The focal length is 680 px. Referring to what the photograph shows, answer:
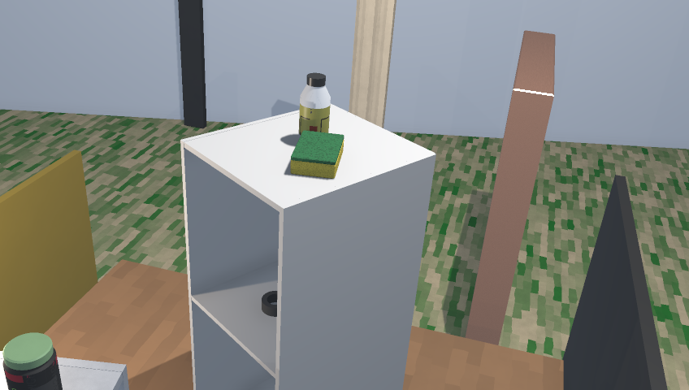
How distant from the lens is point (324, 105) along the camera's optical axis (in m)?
1.076

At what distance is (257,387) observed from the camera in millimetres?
1465

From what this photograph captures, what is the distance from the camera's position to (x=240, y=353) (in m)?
1.390

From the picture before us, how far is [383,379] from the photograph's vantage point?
50.86 inches

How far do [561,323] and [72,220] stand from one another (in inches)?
74.36

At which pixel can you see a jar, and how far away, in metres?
(31, 363), 0.841 metres

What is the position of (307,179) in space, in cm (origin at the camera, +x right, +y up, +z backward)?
(-5.5, 2.3, -100.5)

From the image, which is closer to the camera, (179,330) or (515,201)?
(179,330)

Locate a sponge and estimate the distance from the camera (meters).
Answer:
(317, 154), 1.013 meters

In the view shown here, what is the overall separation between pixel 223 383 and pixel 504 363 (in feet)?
2.150

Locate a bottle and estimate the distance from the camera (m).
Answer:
(314, 105), 1.070 m

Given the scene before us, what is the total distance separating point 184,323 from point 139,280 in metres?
0.223

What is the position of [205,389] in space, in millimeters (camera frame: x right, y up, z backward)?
(-279, -389, -1362)

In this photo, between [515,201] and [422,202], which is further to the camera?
[515,201]

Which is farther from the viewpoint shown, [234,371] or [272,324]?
[234,371]

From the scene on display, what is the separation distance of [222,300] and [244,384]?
299 mm

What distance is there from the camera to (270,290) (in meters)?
1.265

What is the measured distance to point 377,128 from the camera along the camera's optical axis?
46.94 inches

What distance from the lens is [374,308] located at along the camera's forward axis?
1.172 metres

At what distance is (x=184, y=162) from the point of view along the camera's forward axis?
1109 millimetres
